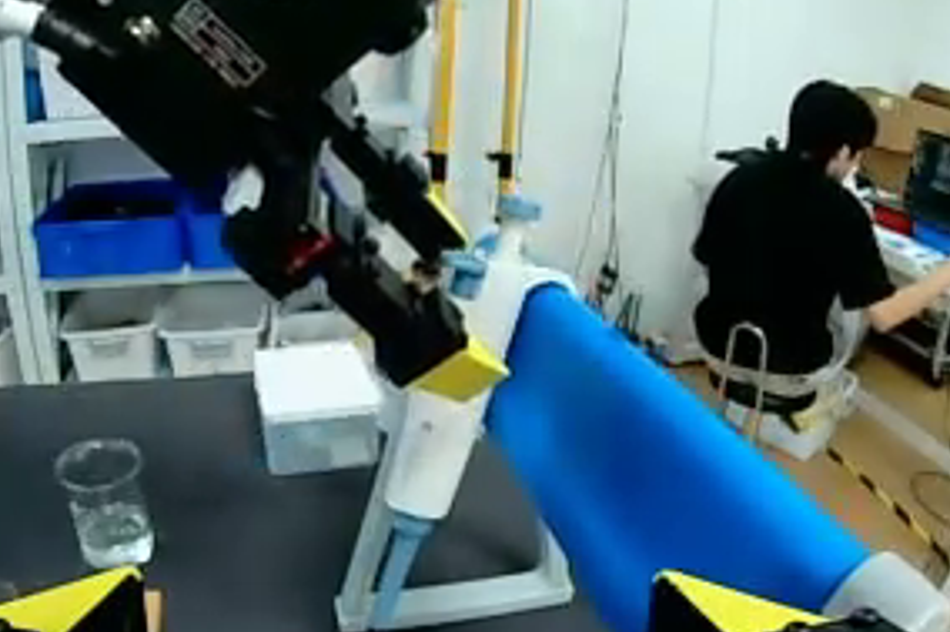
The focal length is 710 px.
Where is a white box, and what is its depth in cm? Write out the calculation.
Pixel: (316, 389)
Endpoints: (262, 414), (378, 401)
Span in the image = √((378 − 262)² + (414 − 401)²) = 117 px
Physical span ≈ 10.1 cm
Distance from the camera = focal length × physical span ÷ span in the image = 710 × 10.1 ÷ 117 = 61.3 cm
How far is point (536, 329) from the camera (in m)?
0.28
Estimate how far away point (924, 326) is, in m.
2.60
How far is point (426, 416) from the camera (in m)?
0.29
